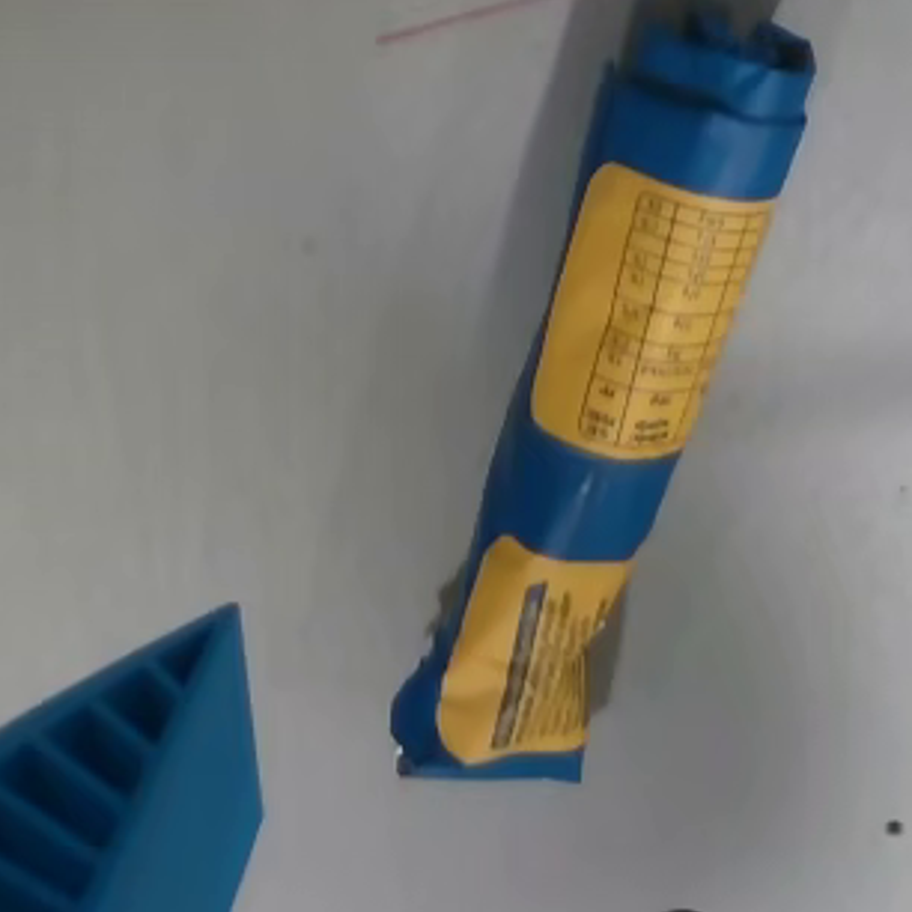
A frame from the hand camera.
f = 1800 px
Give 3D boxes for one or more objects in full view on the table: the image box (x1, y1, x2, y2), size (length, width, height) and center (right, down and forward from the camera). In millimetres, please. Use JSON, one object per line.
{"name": "blue wrapped tube", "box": [390, 15, 814, 781], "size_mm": [148, 36, 36], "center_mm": [24, -7, 336]}

